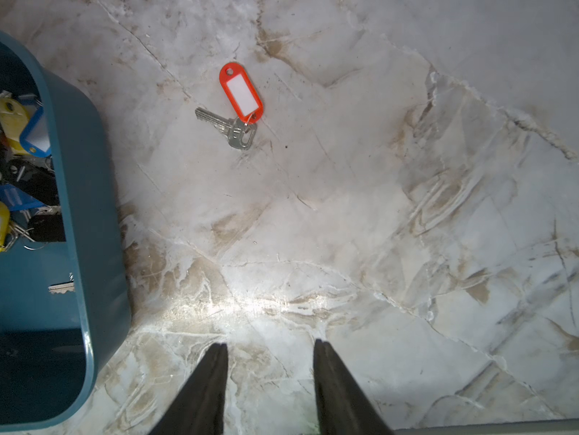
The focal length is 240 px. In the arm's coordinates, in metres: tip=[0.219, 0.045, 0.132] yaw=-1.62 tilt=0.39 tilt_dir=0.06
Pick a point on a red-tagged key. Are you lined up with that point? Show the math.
Red-tagged key: at (234, 79)
Spot straight below the gripper: (279, 266)
Offset right in the picture ≈ -0.038 m
Offset up in the picture ≈ 0.146 m
Picture right, in the arm's axes = (cos(yaw), sin(yaw)) = (cos(-1.62), sin(-1.62)) = (-0.049, -0.999)
Picture up, in the arm's axes = (-sin(yaw), cos(yaw)) = (0.999, -0.049)
Move = offset right · picture right + offset up · picture up = -0.038 · (-0.049, -0.999) + 0.146 · (0.999, -0.049) = (0.148, 0.031) m
Target = tip + move = (0.219, 0.045) + (0.148, 0.031) = (0.367, 0.076) m
Length of the move = √(0.148² + 0.031²) = 0.151 m
Lined up (within 0.02 m)? 0.151 ≥ 0.02, so no
